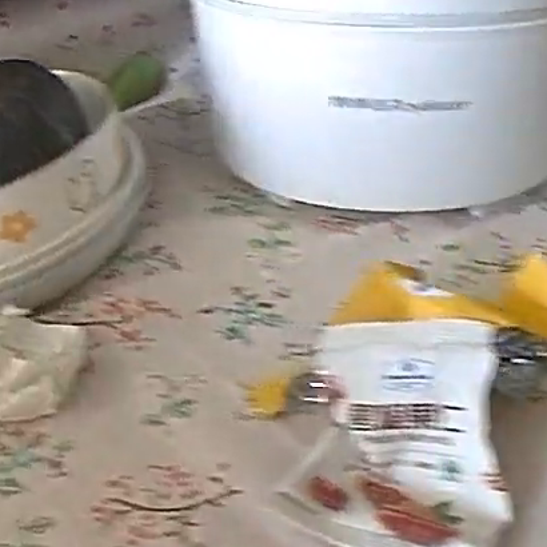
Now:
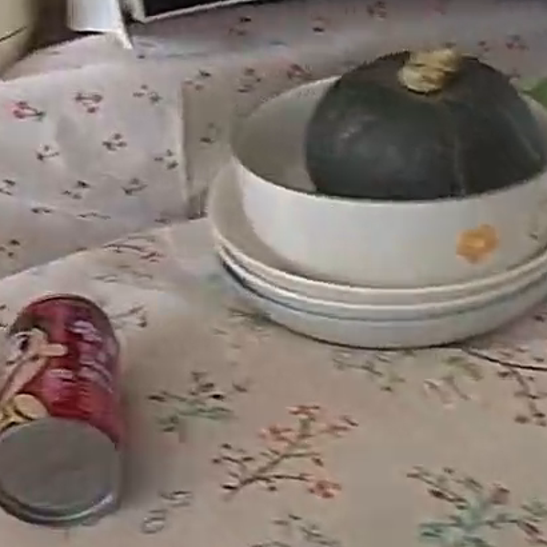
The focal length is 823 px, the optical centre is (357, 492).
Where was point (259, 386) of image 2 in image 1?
out of view
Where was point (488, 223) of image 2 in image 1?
[21, 207]
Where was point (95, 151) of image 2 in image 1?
out of view
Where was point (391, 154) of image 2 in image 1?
out of view
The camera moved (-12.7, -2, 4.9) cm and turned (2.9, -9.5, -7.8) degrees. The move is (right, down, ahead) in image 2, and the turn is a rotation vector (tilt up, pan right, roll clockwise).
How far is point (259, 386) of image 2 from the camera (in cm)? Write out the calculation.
Same point in image 1: out of view, so can't triangulate
Depth ~ 34.3 cm
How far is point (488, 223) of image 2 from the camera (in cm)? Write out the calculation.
Same point in image 1: (21, 207)
Lens distortion: too large to triangulate
Depth ~ 30.6 cm
